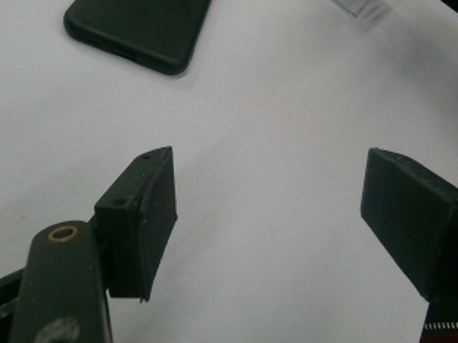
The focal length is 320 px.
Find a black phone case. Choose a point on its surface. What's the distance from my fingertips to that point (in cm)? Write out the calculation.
Where the fingertips would meet: pixel (265, 172), depth: about 11.2 cm
Black phone case: pixel (139, 22), depth: about 20.6 cm
Forward = object depth - fingertip depth = 20.6 - 11.2 = 9.4 cm
Right of the fingertips: about -7.3 cm
Down from the fingertips: about -9.5 cm
Distance = sqrt(forward^2 + right^2 + down^2) = sqrt(9.4^2 + (-7.3)^2 + (-9.5)^2) = 15.2 cm
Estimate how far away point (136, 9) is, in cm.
21.1
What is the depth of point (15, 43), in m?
0.18
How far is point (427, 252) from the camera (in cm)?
7.6
